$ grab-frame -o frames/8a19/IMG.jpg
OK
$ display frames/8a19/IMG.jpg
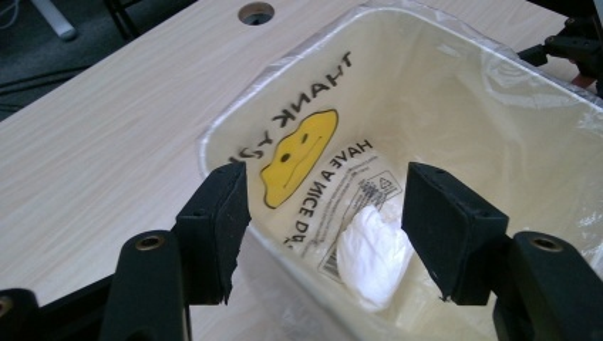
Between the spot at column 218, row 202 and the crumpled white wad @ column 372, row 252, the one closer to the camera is the spot at column 218, row 202.
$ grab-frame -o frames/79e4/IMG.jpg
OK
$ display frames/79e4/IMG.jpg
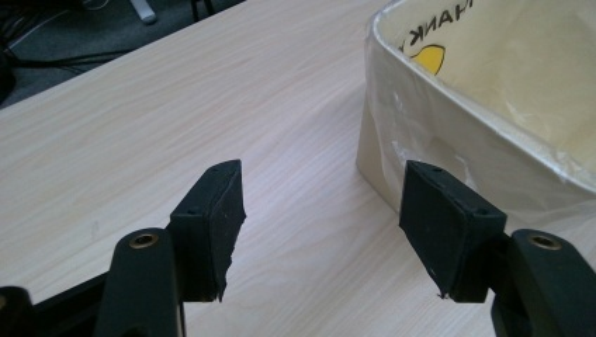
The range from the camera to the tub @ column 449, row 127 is 16 cm.
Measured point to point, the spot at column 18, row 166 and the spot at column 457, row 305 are 43 cm apart.
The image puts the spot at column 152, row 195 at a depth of 29 cm.
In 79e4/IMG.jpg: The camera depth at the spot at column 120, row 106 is 35 cm.
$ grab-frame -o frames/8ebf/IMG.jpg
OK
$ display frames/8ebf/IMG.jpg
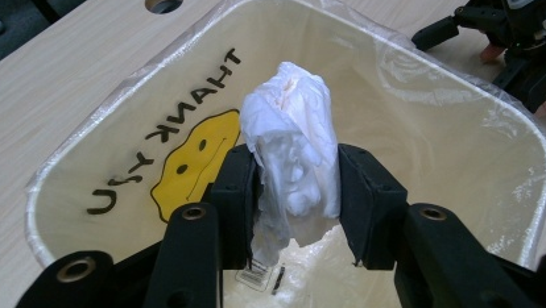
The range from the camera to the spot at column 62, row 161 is 11 cm.
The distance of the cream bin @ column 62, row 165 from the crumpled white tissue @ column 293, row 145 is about 9 cm.
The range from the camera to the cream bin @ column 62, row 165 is 11 cm.
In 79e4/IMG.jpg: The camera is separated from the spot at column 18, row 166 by 31 cm.
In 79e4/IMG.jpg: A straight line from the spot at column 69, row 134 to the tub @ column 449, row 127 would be 37 cm long.
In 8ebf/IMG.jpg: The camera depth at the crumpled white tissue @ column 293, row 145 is 9 cm.
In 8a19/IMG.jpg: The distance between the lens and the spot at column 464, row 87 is 19 cm.
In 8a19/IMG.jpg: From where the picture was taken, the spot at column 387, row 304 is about 24 cm away.
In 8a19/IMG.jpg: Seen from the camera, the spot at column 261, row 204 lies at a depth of 22 cm.
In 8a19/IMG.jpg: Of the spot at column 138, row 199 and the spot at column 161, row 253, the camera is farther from the spot at column 138, row 199.
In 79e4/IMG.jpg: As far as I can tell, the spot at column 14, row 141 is 33 cm from the camera.
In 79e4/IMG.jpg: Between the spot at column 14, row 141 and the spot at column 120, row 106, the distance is 11 cm.
